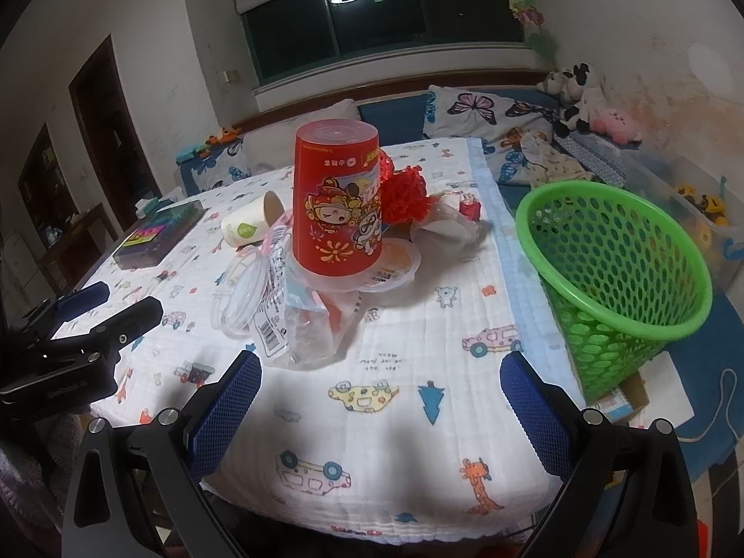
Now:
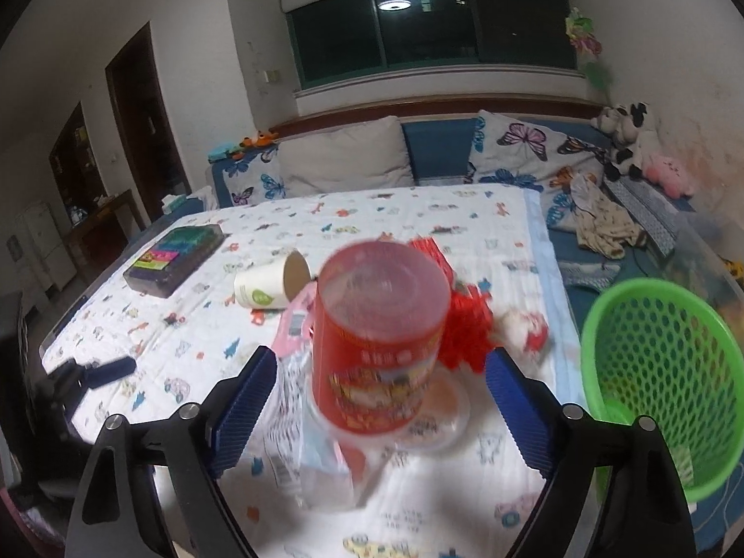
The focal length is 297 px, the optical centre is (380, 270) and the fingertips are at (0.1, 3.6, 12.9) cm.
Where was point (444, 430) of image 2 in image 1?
[404, 278]
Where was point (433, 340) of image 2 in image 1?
[372, 157]
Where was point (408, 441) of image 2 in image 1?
[374, 285]
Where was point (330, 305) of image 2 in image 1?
[302, 139]
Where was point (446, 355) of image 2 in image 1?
[391, 207]
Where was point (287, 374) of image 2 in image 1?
[272, 261]
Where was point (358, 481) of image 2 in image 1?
[336, 330]
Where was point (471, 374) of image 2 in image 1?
[416, 226]
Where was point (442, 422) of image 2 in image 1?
[401, 272]
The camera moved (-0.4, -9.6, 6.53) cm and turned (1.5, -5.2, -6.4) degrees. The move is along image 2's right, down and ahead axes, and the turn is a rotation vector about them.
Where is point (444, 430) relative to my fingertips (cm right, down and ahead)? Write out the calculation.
In image 1: (404, 278)
Lens distortion: too large to triangulate
Estimated depth ≈ 18.0 cm
Right of the camera ≈ 4.5 cm
Down from the camera ≈ 11.1 cm
From the fingertips = (right, down, depth) - fingertips = (4.5, 11.1, 18.0) - (0.1, 3.6, 12.9) = (4.4, 7.5, 5.1) cm
Between the fingers? no
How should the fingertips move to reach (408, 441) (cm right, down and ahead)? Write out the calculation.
In image 1: (374, 285)
Lens distortion: too large to triangulate
Estimated depth ≈ 17.5 cm
Right of the camera ≈ 1.9 cm
Down from the camera ≈ 11.5 cm
From the fingertips = (right, down, depth) - fingertips = (1.9, 11.5, 17.5) - (0.1, 3.6, 12.9) = (1.8, 7.9, 4.6) cm
Between the fingers? no
